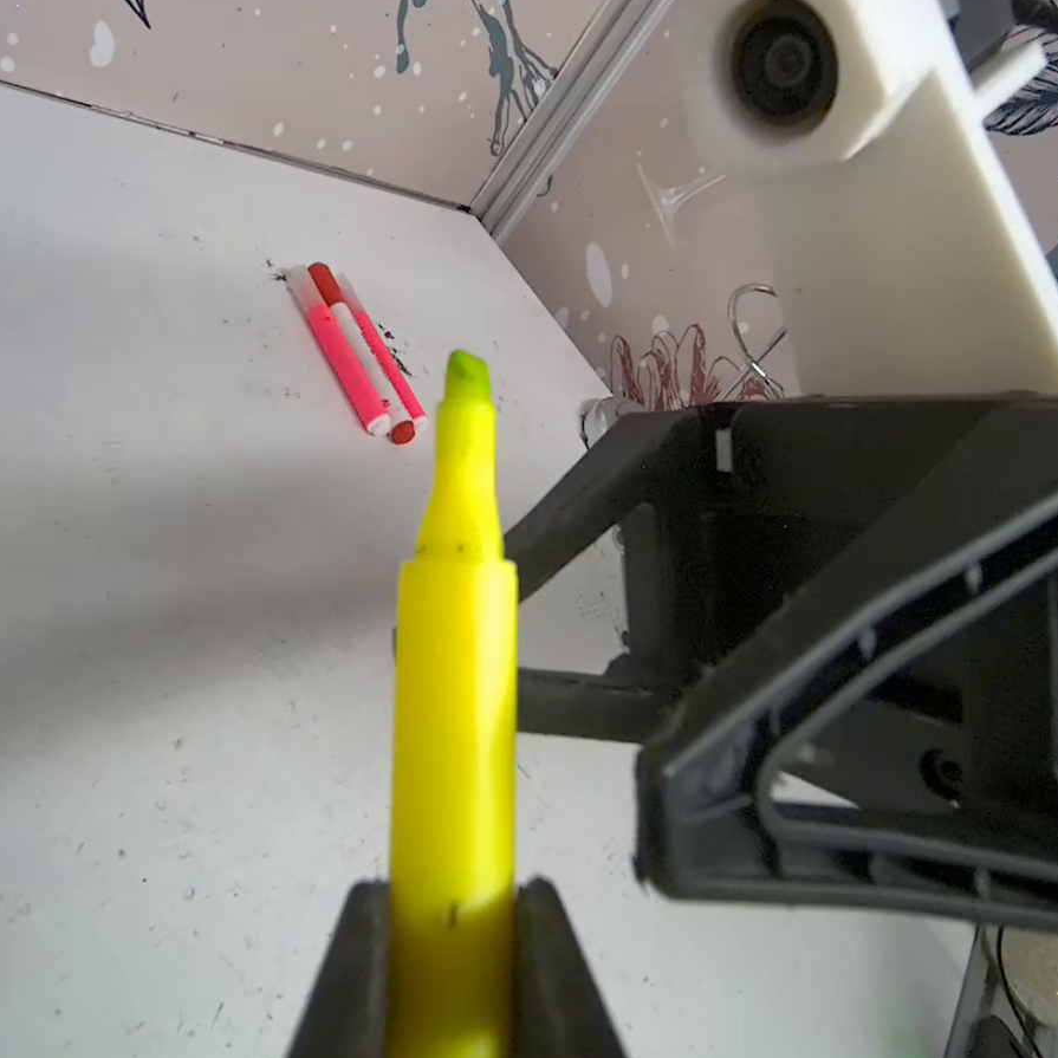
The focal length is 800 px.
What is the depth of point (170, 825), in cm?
27.1
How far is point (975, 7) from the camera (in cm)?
12.3
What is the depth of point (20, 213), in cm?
42.5
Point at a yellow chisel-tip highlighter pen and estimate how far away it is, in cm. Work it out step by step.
Position in the image: (455, 583)
Edge pixels: (394, 769), (514, 770)
Apparent span = sqrt((514 - 394)^2 + (770 - 769)^2) = 120 px
True span: about 1.4 cm
Depth = focal length * true span / apparent span = 800 * 1.4 / 120 = 9.3 cm
